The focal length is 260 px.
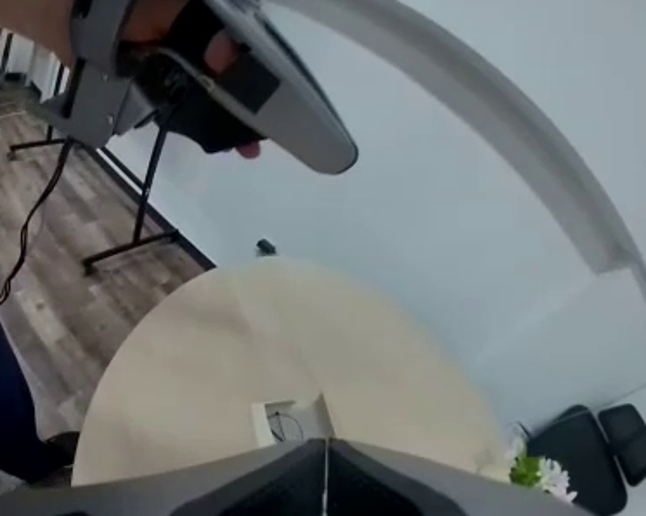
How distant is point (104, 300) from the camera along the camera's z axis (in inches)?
36.17

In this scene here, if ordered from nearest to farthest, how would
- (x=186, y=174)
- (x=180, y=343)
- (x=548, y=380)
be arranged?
1. (x=180, y=343)
2. (x=548, y=380)
3. (x=186, y=174)

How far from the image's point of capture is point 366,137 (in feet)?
3.151

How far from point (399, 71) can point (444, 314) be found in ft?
3.114

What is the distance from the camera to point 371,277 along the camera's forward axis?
109.5cm

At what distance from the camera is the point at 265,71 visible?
0.092 metres

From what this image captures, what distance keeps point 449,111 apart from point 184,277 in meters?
1.391

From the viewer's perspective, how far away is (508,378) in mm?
928

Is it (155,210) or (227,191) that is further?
(155,210)

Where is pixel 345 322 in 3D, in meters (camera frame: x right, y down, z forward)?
(0.048, 0.136, 0.537)

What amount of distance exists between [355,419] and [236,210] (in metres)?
1.102

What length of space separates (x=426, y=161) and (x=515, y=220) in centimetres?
38.7

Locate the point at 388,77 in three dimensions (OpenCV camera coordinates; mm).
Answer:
(231, -662, 876)

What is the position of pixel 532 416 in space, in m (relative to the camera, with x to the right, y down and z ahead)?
(1.031, 0.717, 0.906)

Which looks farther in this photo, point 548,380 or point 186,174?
point 186,174

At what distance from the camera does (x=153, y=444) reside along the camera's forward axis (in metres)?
0.184

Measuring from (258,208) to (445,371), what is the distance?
995 millimetres

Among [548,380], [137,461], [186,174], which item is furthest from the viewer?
[186,174]

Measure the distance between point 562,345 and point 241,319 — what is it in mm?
1244

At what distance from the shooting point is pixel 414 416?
17.20 inches

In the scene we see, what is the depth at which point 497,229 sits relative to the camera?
2.877 ft

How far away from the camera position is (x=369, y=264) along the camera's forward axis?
1.082 m
